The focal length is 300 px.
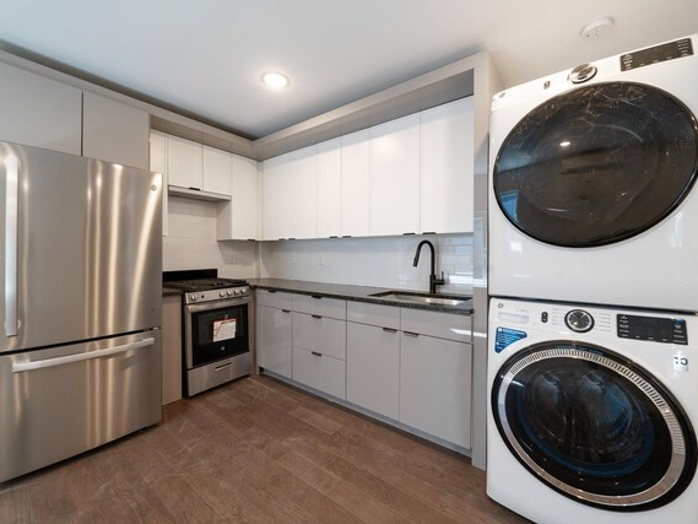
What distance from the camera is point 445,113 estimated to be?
2.06 metres

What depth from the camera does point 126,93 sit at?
2.29m

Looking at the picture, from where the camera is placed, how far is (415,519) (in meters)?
1.38

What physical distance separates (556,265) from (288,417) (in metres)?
1.99

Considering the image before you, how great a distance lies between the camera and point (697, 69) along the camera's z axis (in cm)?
100

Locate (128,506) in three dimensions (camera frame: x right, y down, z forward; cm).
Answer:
(-105, 117, 147)

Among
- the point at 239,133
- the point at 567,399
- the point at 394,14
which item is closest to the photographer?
the point at 567,399

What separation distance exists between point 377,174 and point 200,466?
2.26 m

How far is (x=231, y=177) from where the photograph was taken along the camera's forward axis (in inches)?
122

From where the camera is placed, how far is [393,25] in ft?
5.10

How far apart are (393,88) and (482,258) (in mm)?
1266

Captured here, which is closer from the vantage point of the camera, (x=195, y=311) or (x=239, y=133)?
(x=195, y=311)

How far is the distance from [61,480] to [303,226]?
7.50ft

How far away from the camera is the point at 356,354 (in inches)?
86.9

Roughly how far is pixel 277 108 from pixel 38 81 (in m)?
1.41

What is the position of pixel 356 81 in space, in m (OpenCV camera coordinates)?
(0.06, -1.24, 2.08)

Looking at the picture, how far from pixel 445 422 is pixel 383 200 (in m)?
1.61

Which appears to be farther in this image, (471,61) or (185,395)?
(185,395)

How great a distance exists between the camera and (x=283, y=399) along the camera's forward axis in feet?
8.22

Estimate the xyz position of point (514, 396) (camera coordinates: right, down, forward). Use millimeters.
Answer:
(728, 591, 1301)

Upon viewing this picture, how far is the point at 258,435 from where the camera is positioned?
2027mm

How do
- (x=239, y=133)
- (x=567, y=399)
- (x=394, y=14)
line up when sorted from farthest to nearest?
1. (x=239, y=133)
2. (x=394, y=14)
3. (x=567, y=399)
